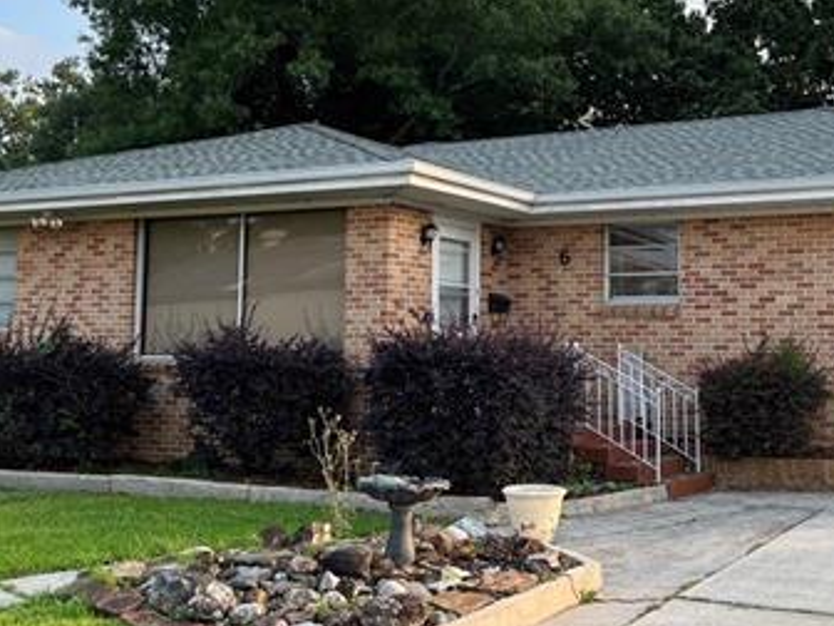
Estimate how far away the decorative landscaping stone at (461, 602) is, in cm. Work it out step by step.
Edge pixels: (437, 607), (492, 596)
Physical span ≈ 27.7 cm
Span in the image = sqrt((492 - 437)^2 + (607 - 596)^2) = 56 px
Focal length ≈ 1130 px
Distance from the camera = focal length * physical span / span in the image = 1130 * 27.7 / 56 = 558.9 cm
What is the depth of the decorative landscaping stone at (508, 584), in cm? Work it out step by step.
Edge pixels: (479, 582), (539, 580)
Physical span ≈ 31.7 cm
Span in the image = sqrt((539 - 479)^2 + (582 - 580)^2) = 60 px
Distance from the camera = focal length * physical span / span in the image = 1130 * 31.7 / 60 = 597.0 cm
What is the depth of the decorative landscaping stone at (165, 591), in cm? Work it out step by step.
Edge pixels: (147, 577), (193, 595)
Physical span ≈ 24.2 cm
Span in the image = sqrt((193 - 147)^2 + (595 - 577)^2) = 49 px
Distance from the camera = focal length * physical span / span in the image = 1130 * 24.2 / 49 = 558.1 cm
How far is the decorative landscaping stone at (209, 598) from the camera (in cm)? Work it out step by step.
Edge pixels: (187, 601), (236, 601)
Physical span ≈ 23.0 cm
Span in the image = 236 - 187 = 49 px
Distance from the camera = focal length * physical span / span in the image = 1130 * 23.0 / 49 = 530.4 cm
